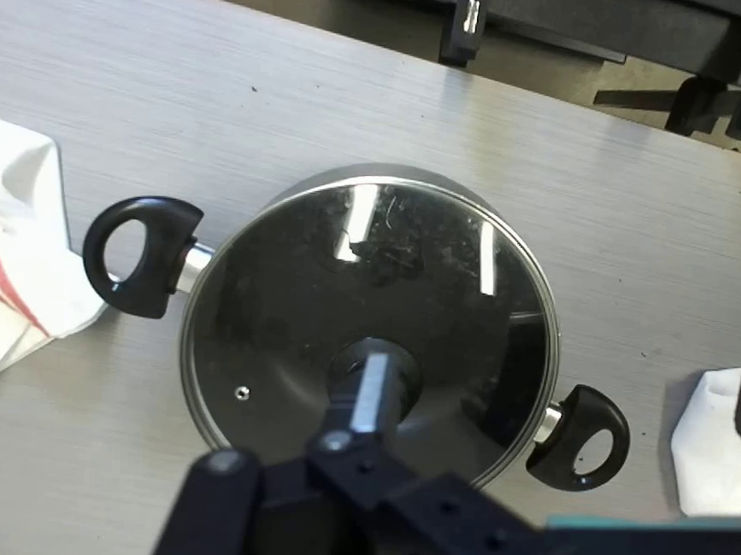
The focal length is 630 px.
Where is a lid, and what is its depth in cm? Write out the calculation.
Position in the image: (376, 257)
Endpoints: (189, 301), (556, 335)
Apparent size = sqrt((556 - 189)**2 + (335 - 301)**2) = 369 px
Real size ~ 23.8 cm
Distance from the camera = focal length * real size / apparent size = 630 * 23.8 / 369 = 40.6 cm
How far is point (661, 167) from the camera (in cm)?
49.3
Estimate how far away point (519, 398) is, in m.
0.417
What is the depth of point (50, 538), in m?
0.592
